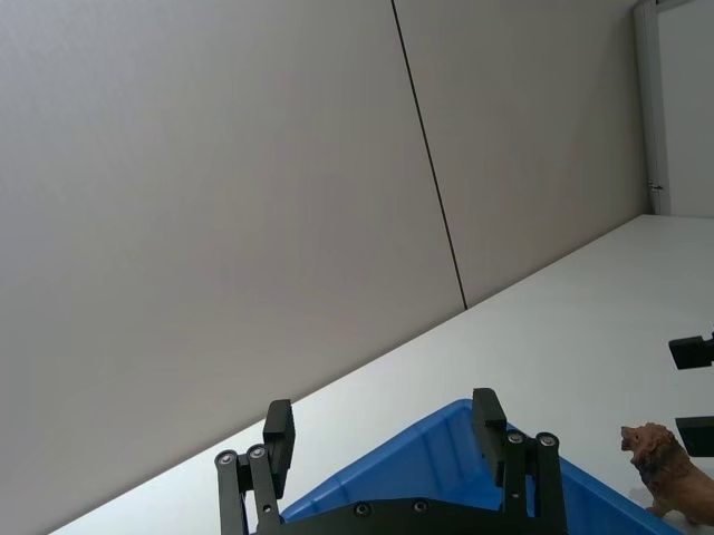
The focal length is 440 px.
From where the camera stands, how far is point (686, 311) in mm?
505

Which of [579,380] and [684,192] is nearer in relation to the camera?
[579,380]

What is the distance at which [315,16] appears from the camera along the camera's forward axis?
0.498 metres

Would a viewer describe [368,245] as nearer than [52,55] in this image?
No

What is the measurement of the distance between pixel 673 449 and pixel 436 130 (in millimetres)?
440

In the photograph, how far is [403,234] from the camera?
0.592 metres

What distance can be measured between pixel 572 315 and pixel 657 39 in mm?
469

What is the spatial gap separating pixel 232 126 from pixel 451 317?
39.7 cm

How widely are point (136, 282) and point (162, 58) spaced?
0.230m

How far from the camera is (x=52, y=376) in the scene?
0.431m

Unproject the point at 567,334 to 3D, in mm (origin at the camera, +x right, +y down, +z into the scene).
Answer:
(253, 90, 531)

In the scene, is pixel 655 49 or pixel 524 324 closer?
pixel 524 324

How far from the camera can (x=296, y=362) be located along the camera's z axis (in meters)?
0.552

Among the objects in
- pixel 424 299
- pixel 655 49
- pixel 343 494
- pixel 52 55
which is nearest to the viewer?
pixel 343 494

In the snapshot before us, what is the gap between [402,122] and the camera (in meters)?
0.565

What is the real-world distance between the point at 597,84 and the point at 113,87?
2.243 ft

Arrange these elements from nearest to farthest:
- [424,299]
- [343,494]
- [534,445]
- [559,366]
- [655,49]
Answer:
[534,445]
[343,494]
[559,366]
[424,299]
[655,49]

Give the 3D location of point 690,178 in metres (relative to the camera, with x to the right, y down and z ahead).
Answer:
(0.541, -0.134, 0.711)

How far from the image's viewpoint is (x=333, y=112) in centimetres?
52.4

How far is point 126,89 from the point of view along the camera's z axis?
429 mm

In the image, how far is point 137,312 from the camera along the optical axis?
18.15 inches

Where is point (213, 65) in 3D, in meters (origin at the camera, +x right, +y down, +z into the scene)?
(-0.153, -0.206, 0.460)

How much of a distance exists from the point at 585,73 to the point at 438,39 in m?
0.272
